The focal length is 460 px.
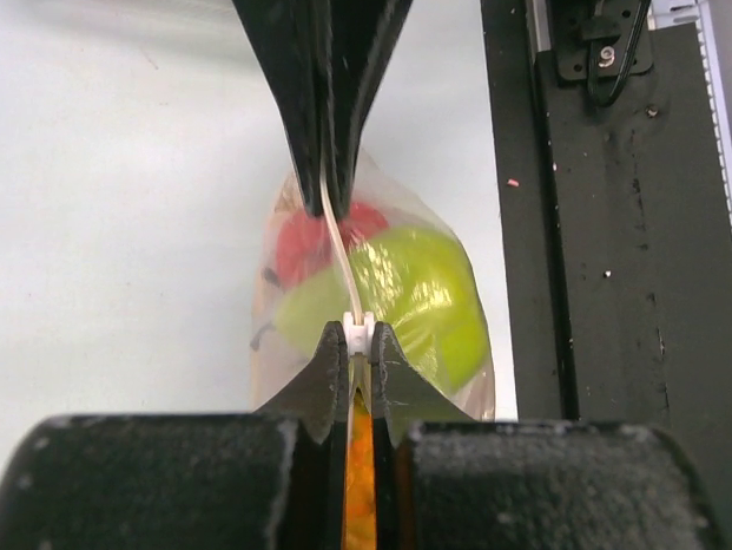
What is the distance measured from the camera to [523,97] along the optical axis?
380 millimetres

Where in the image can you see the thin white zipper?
(341,260)

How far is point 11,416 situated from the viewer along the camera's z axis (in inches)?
15.68

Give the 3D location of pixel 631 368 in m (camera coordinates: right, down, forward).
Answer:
(0.190, 0.067, 0.326)

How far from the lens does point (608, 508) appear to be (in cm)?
3.0

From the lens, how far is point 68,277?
41.0cm

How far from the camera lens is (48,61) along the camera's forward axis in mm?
448

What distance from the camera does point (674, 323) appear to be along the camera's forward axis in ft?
1.068

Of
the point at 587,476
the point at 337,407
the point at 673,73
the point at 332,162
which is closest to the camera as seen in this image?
the point at 587,476

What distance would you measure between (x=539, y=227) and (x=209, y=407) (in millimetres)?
301

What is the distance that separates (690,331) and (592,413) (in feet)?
0.298

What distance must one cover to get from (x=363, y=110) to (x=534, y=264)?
26.4 cm

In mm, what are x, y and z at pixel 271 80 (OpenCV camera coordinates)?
(-24, -50, 118)

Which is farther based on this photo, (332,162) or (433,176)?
(433,176)

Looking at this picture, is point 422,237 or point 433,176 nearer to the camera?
point 422,237

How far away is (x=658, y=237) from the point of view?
33.6 cm

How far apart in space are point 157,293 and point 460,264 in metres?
0.300

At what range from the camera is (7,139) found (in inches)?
17.39
